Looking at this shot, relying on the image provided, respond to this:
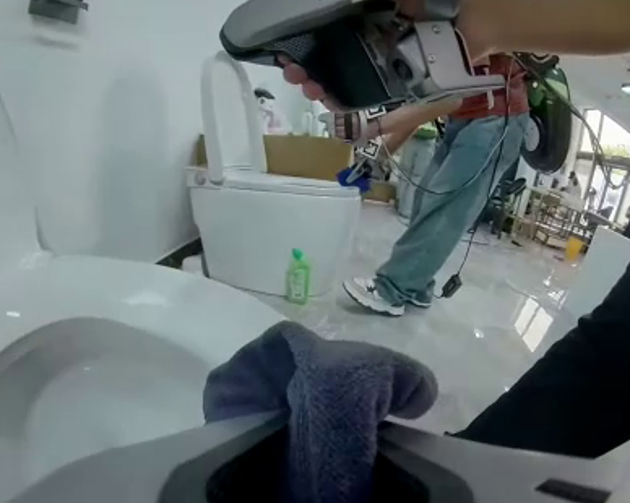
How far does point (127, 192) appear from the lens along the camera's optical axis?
2.653 ft

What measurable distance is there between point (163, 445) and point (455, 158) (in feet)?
3.50

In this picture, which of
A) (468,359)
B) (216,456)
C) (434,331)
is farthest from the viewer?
(434,331)

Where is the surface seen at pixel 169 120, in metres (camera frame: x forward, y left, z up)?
(0.985, 0.647, 0.618)

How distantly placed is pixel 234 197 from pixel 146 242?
45.0 centimetres

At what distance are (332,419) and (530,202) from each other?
4.12 m

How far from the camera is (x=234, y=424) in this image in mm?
72

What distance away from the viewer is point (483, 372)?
0.74 metres

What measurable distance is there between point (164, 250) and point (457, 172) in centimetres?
128.4

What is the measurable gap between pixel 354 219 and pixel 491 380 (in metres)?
0.80

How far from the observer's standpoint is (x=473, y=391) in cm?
65.5

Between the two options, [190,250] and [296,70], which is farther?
[190,250]

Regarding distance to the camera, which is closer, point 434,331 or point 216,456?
point 216,456

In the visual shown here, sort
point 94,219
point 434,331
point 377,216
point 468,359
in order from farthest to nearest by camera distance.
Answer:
1. point 377,216
2. point 434,331
3. point 468,359
4. point 94,219

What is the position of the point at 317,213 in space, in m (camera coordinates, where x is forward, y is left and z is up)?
(0.881, -0.009, 0.137)

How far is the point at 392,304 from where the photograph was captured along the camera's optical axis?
3.296ft

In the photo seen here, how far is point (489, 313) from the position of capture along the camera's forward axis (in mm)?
1106

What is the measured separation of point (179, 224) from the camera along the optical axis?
1162 millimetres

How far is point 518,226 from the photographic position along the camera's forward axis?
2.90 meters

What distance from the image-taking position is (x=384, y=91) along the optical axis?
0.18 m

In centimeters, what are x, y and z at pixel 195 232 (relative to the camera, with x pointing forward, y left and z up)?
(132.2, 67.4, 12.1)

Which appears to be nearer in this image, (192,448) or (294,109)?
(192,448)

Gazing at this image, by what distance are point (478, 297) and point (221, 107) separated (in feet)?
5.19
